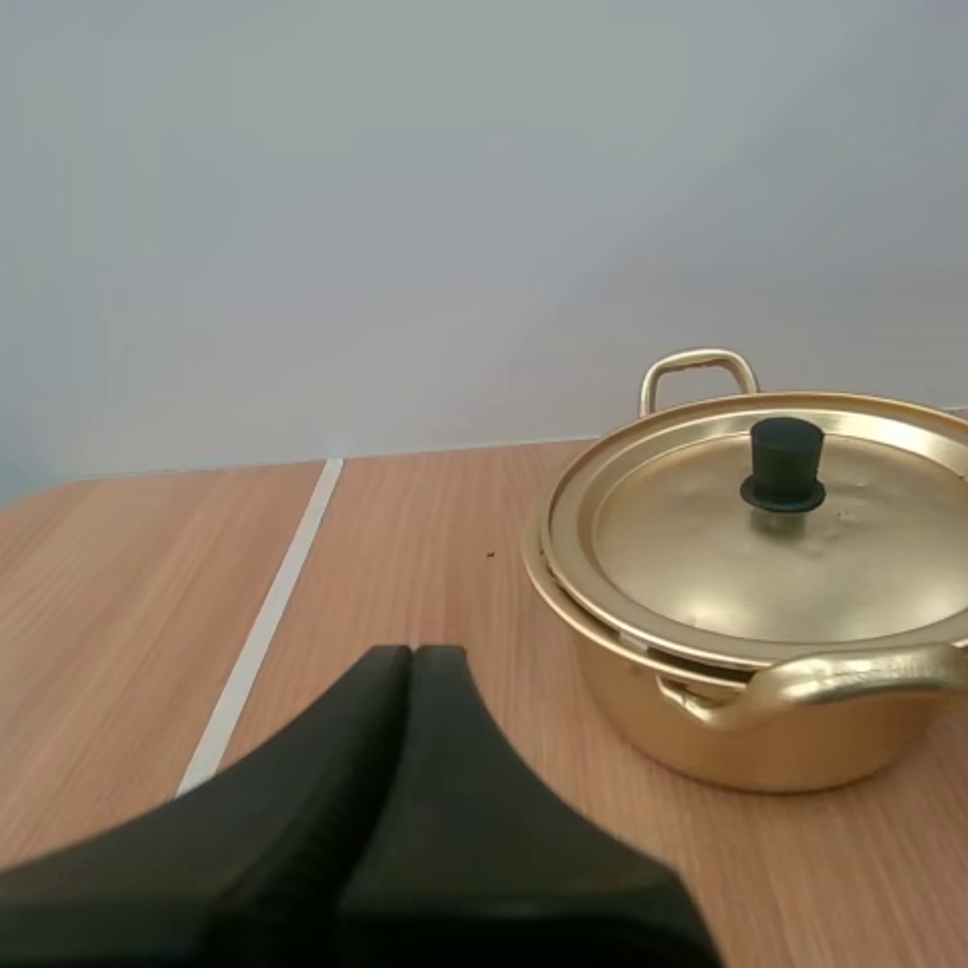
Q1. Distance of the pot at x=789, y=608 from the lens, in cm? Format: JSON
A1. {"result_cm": 22.5}

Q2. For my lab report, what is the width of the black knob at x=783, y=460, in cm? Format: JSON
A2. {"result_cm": 2.1}

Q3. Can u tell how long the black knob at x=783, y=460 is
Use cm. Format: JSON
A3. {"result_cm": 3.3}

